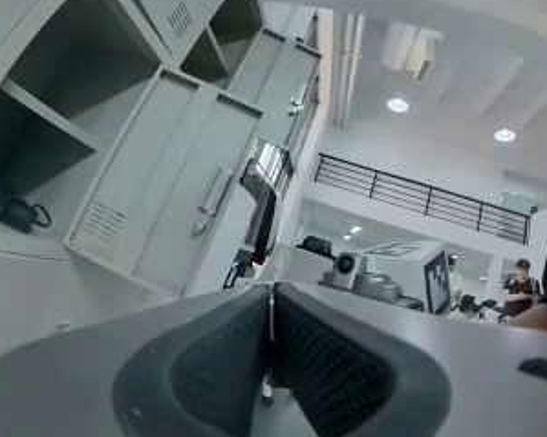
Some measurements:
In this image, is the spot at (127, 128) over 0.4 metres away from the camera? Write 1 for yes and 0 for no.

1

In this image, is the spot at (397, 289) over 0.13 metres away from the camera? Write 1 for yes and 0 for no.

1

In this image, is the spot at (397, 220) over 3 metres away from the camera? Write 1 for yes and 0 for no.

1

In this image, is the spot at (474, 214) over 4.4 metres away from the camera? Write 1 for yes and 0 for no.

1

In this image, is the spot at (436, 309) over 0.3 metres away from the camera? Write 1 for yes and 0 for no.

0

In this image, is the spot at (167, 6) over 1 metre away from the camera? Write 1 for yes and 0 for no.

0

